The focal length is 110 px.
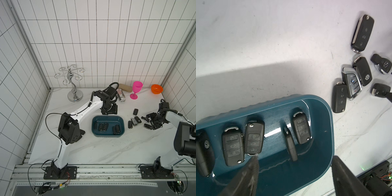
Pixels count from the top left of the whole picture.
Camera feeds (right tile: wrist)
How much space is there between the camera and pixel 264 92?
20.2cm

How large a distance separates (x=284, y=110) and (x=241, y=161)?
0.116 meters

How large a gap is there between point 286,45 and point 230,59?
0.312 ft

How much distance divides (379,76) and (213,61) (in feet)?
1.240

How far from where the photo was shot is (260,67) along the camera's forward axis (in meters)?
0.190

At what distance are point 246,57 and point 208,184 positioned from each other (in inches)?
8.64

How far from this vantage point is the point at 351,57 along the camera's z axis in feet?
0.832

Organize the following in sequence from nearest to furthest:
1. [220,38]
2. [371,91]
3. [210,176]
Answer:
[220,38], [210,176], [371,91]

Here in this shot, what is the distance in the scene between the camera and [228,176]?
0.693 ft

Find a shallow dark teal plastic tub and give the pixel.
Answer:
[250,108]

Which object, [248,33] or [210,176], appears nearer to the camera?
[248,33]

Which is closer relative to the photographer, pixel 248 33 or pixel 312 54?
pixel 248 33

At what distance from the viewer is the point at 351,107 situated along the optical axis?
294mm

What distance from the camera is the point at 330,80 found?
249 millimetres

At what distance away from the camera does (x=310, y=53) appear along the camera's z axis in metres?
0.216

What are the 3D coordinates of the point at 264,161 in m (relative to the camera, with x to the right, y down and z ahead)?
(-0.064, 0.126, 0.230)

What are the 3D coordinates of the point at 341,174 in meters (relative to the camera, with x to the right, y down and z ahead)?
(0.031, 0.047, 0.073)

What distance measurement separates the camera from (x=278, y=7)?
0.583ft
